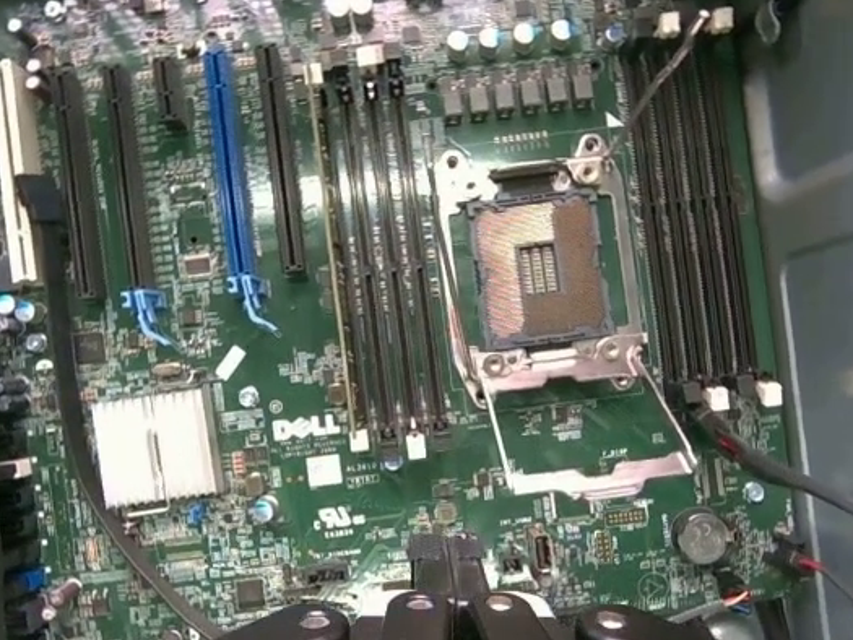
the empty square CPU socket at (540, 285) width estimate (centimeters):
4.9
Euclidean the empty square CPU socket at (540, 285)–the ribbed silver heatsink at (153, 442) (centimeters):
16.2
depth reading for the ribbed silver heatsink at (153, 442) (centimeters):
24.4
